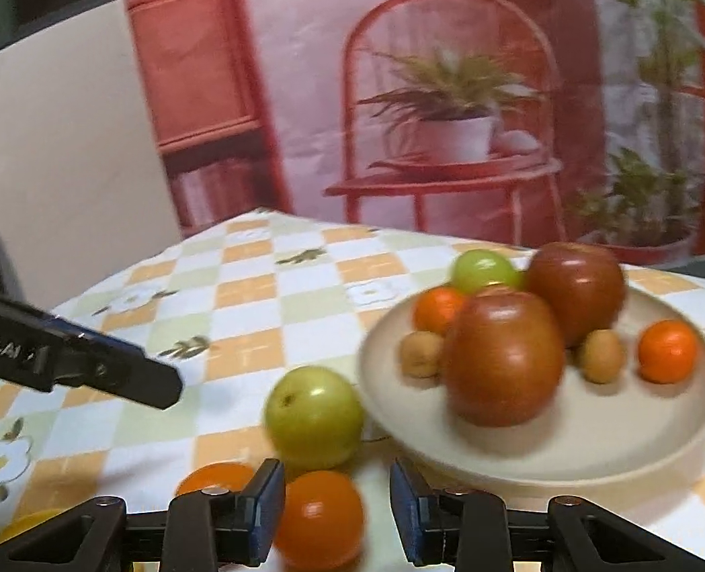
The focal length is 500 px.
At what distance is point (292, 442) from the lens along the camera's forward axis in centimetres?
20.3

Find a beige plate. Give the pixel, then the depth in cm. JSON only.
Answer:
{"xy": [690, 413], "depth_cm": 19.6}

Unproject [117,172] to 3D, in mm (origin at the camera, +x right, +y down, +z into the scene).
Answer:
(-570, -293, 1120)

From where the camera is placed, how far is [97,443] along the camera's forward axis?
26.1 centimetres

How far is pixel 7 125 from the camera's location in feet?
3.340

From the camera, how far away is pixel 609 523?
7.3cm

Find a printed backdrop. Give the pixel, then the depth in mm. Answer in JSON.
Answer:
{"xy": [462, 49], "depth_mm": 810}

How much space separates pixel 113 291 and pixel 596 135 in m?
0.900

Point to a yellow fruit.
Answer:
(31, 523)

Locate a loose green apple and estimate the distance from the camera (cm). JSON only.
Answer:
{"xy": [314, 418], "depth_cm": 20.3}

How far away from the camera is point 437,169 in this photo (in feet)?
2.945

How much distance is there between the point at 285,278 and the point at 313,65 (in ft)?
1.691

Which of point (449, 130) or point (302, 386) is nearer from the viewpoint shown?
point (302, 386)

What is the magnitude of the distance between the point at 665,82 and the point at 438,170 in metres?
0.556

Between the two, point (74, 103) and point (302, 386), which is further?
point (74, 103)

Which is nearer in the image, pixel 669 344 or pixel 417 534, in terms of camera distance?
pixel 417 534

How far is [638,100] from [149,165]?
1108mm

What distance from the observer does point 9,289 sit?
1.176 meters

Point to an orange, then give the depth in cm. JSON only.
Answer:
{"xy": [320, 520], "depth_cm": 16.2}

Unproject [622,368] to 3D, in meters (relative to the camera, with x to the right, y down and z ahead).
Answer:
(0.142, 0.039, 0.233)

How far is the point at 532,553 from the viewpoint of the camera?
0.082 meters

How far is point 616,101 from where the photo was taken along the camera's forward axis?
86.8 cm
